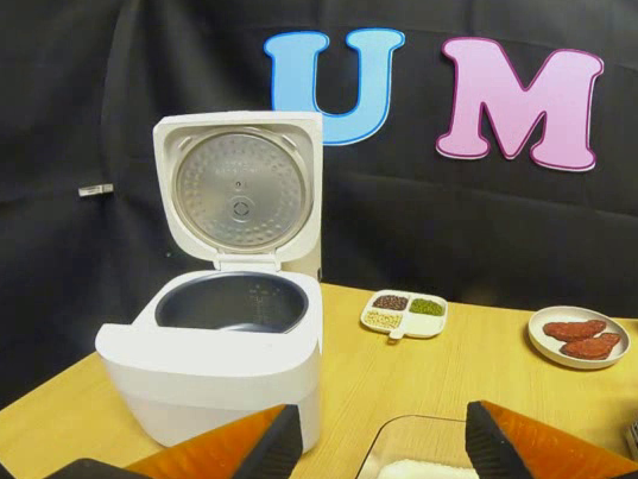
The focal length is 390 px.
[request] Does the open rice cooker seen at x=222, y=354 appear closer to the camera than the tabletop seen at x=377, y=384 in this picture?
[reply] Yep.
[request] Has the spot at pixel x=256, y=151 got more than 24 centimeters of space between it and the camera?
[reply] Yep.
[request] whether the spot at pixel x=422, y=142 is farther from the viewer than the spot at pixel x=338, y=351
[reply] Yep.
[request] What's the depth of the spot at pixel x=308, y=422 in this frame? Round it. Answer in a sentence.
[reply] Relative to the camera, the spot at pixel x=308, y=422 sits at a depth of 35 centimeters.
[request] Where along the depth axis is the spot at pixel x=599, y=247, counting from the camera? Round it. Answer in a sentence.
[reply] The range from the camera to the spot at pixel x=599, y=247 is 65 centimeters.
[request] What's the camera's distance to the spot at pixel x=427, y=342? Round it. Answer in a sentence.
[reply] From the lens, the spot at pixel x=427, y=342 is about 62 centimeters away.
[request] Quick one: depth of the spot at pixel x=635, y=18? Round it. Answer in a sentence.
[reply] The camera's distance to the spot at pixel x=635, y=18 comes out to 47 centimeters.
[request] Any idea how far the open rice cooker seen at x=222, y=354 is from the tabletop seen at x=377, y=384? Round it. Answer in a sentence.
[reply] The distance separating the open rice cooker seen at x=222, y=354 and the tabletop seen at x=377, y=384 is roughly 29 centimeters.
